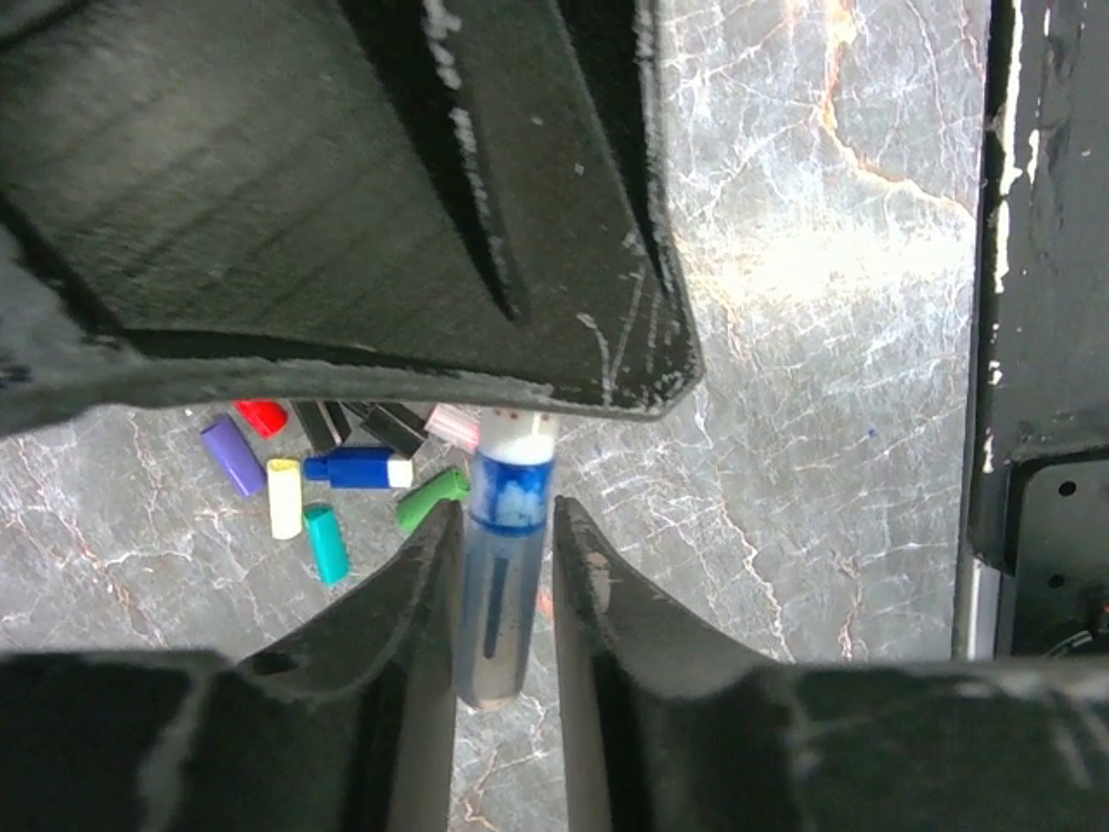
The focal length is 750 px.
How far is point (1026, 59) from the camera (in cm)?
23.0
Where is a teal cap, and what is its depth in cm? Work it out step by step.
Position in the image: (330, 553)
Edge pixels: (316, 503), (337, 581)
Span in the image = √((337 - 316)² + (581 - 503)²) = 81 px
Real span ≈ 3.4 cm
Depth = focal length × real span / span in the image = 750 × 3.4 / 81 = 31.5 cm
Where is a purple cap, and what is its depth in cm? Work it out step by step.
Position in the image: (222, 437)
Edge pixels: (213, 423), (258, 491)
Span in the image = √((258 - 213)² + (491 - 423)²) = 82 px
Real span ≈ 3.1 cm
Depth = focal length × real span / span in the image = 750 × 3.1 / 82 = 28.4 cm
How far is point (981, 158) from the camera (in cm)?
24.1
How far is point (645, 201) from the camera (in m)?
0.09
